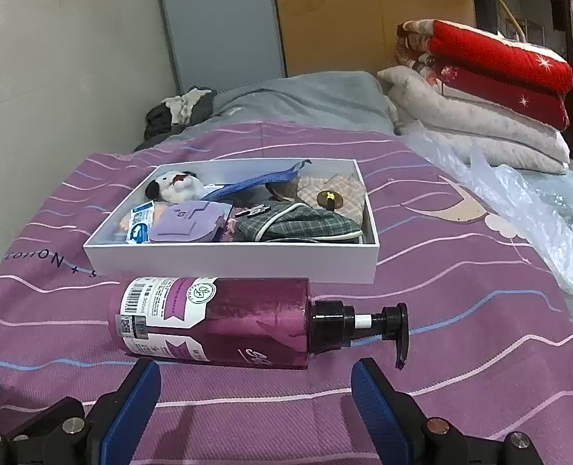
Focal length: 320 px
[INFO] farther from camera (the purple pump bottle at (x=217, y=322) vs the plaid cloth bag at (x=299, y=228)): The plaid cloth bag
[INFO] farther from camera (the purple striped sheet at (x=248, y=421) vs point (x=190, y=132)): Point (x=190, y=132)
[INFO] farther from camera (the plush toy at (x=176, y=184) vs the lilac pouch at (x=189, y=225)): The plush toy
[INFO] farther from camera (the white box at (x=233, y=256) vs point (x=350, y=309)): The white box at (x=233, y=256)
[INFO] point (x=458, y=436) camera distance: 6.3cm
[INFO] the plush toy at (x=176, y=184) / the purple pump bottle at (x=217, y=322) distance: 23.3cm
